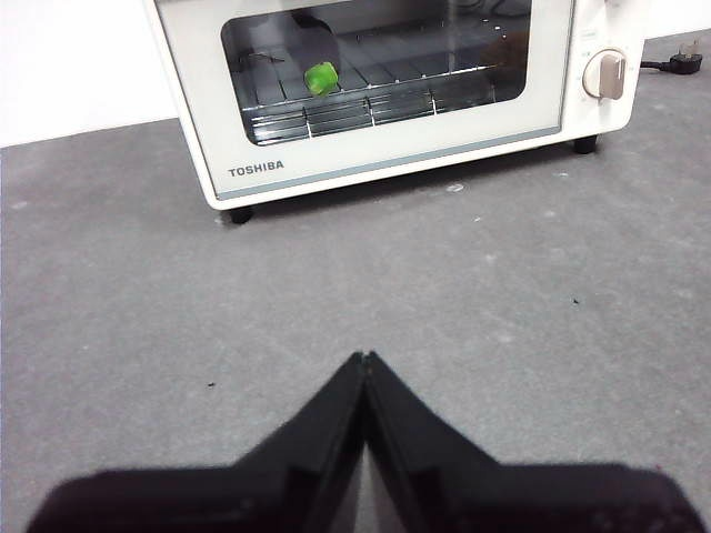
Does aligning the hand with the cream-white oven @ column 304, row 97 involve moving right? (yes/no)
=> No
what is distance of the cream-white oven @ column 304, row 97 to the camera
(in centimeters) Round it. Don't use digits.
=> Thirty-seven centimetres
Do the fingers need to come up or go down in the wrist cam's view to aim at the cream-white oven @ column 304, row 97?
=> Up
